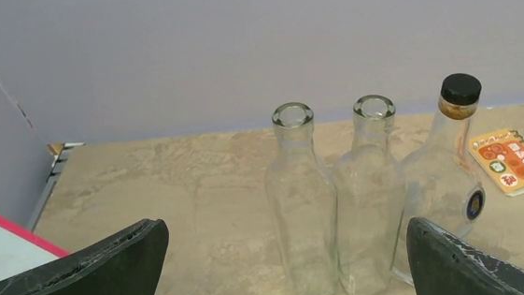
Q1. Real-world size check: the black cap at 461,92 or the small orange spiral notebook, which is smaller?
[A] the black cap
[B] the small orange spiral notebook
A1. A

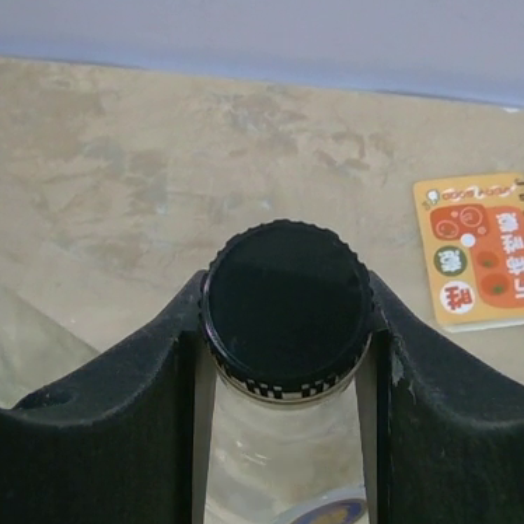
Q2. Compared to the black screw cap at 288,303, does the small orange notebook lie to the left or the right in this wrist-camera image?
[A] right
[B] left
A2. A

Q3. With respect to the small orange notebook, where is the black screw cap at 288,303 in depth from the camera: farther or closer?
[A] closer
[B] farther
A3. A

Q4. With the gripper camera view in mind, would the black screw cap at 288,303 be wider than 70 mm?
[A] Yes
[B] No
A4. B

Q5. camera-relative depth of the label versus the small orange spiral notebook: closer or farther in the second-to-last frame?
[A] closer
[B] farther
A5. A

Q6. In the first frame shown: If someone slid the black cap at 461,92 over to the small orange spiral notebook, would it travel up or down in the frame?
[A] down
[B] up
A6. A

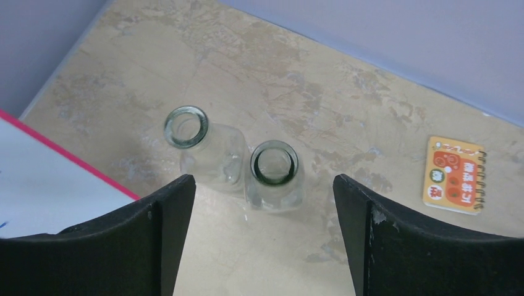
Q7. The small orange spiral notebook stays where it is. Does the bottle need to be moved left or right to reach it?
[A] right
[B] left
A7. A

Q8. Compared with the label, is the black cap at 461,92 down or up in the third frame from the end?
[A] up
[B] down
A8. A

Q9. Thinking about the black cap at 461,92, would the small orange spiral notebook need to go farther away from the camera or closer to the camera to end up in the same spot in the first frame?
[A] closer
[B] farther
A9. A

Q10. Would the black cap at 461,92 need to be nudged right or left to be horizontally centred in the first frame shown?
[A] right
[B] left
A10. B

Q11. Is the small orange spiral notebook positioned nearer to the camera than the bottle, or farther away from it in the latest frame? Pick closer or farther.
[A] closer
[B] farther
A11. B

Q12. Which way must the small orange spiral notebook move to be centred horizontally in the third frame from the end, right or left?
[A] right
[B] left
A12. B

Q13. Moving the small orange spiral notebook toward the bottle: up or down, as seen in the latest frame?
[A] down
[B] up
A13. B

